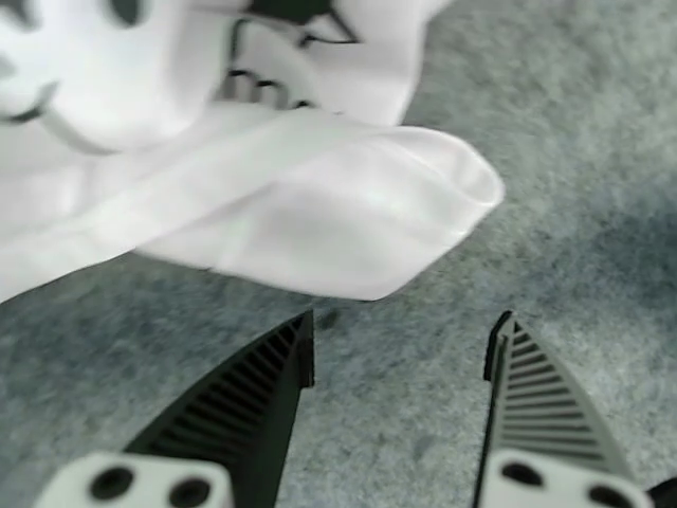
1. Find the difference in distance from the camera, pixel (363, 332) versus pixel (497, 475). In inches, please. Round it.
4 in
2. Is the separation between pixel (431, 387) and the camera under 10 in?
Yes
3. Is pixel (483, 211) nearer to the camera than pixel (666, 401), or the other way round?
Pixel (483, 211)
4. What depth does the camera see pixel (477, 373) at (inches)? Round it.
7 in
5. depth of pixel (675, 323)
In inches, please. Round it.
7 in
